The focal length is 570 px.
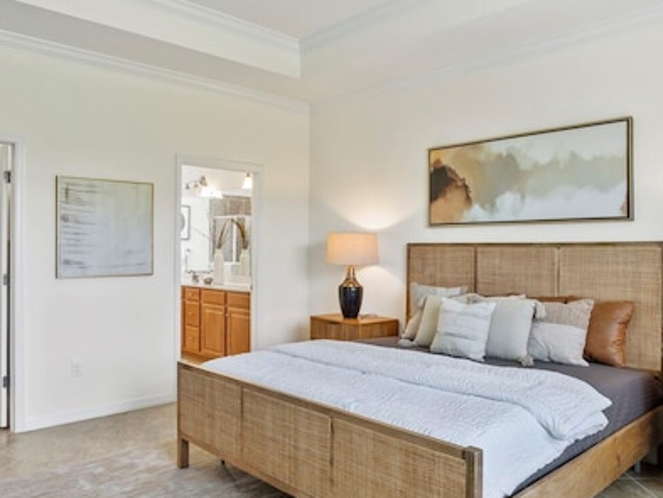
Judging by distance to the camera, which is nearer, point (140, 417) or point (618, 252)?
point (618, 252)

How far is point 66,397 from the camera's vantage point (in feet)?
13.7

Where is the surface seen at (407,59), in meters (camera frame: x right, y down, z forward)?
(0.56, -1.40, 4.24)

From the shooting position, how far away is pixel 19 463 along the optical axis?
3372 millimetres

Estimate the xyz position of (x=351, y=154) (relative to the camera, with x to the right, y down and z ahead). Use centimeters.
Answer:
(19, -87, 525)

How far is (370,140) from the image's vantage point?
508cm

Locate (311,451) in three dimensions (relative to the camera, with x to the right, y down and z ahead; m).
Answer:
(-0.09, 0.87, 2.47)

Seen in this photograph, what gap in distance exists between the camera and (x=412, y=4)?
3.80m

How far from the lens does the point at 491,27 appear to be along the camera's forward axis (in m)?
3.63

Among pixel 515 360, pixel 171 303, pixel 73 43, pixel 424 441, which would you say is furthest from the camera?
pixel 171 303

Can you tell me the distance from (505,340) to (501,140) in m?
1.55

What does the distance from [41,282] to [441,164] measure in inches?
121

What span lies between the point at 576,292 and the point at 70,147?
12.0ft

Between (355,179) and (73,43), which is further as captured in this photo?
(355,179)

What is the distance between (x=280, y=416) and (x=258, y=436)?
0.70 ft

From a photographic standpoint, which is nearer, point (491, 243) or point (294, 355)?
point (294, 355)

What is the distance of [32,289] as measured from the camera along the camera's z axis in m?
3.99

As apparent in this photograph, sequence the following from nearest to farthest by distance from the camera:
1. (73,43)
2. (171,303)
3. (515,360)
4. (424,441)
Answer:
(424,441), (515,360), (73,43), (171,303)

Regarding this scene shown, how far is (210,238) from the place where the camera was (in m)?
7.14

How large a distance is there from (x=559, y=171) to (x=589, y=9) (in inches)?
39.7

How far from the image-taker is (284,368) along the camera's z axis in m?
3.00

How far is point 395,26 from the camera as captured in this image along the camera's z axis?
394 cm

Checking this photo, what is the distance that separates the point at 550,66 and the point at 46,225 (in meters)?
3.67
